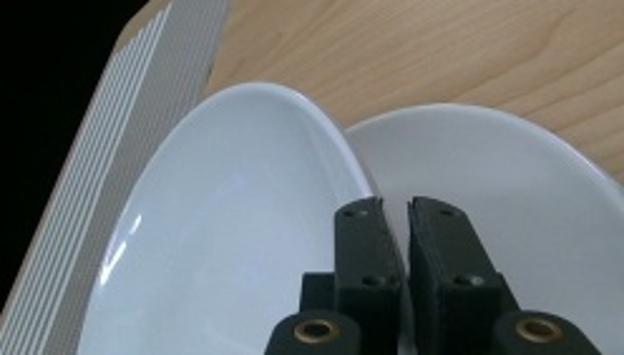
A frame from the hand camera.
What is the distance between the camera and the point at (104, 331) (centimetres)? Return JSON. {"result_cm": 23.5}
Measured from the camera, is the point at (486, 86) farther than the point at (318, 162)? Return JSON. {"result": true}
distance the point at (318, 162) and the point at (230, 54)
I need it in centimetres. Return JSON. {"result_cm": 28.5}
Checking: how far is the point at (104, 351) from my camera right now (centimetres)? Return JSON. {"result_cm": 23.2}
Given the point at (220, 192) and the point at (230, 54), return the one closer to the camera. Return JSON. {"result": "point at (220, 192)"}
Work out how far the point at (496, 190) is from the camera's viewpoint. I need it in centimetres. Return JSON. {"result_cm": 16.7}
